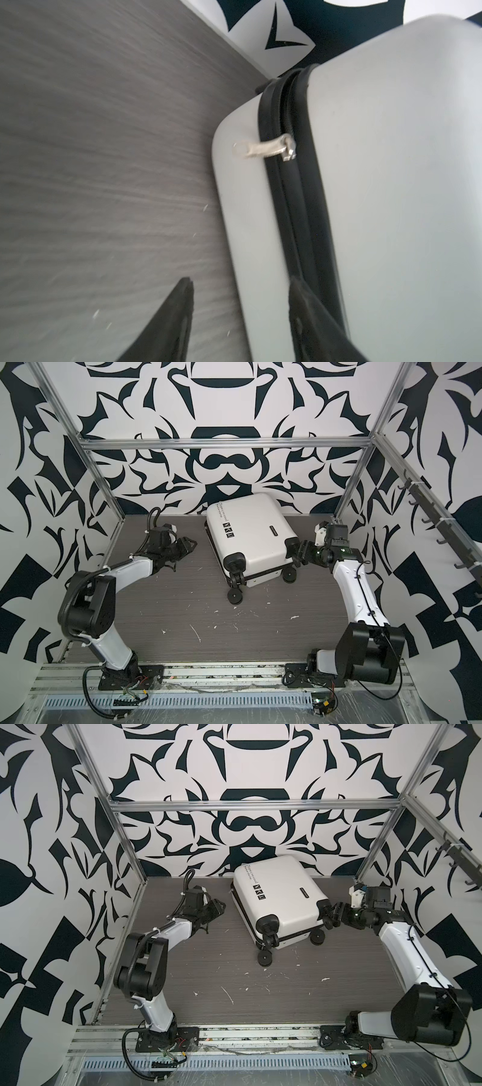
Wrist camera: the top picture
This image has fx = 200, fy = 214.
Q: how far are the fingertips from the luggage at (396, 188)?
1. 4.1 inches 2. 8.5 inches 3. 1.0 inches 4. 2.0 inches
1.
